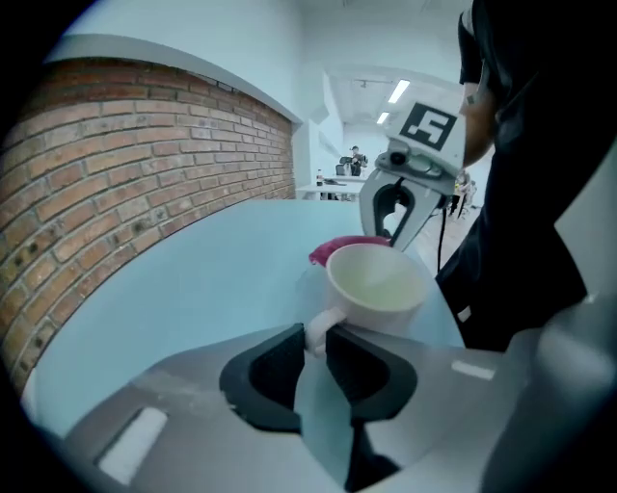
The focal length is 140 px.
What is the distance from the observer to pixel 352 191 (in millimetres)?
1066

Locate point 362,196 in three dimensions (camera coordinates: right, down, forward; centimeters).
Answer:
(6.5, -6.8, 17.2)

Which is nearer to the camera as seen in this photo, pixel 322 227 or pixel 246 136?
pixel 322 227

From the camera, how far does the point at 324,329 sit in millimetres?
97

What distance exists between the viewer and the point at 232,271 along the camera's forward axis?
26.3cm

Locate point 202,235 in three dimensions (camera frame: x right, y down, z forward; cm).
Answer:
(-35.0, -5.0, 41.1)

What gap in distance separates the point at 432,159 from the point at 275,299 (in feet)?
0.87

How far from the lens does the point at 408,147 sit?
0.386 ft

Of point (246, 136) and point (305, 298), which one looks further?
point (246, 136)

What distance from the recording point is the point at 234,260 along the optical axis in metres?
0.29

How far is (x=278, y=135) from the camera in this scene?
102.6 centimetres

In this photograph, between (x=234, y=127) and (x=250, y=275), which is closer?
(x=250, y=275)

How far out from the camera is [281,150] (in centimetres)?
112.4

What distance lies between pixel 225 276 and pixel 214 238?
0.21m

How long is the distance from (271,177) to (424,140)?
3.786 feet

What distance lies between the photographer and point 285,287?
0.23 m

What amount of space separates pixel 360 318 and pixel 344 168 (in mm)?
3557
